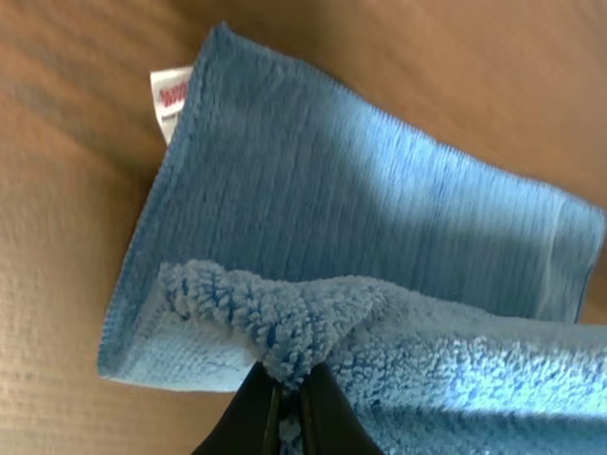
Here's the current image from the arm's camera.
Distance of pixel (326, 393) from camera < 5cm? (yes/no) No
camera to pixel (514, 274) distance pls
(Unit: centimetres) 26.4cm
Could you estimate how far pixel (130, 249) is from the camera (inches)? 6.0in
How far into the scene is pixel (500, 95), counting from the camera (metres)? 0.252m
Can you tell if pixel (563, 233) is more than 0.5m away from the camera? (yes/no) No
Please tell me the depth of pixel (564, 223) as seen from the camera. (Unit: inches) 11.5in
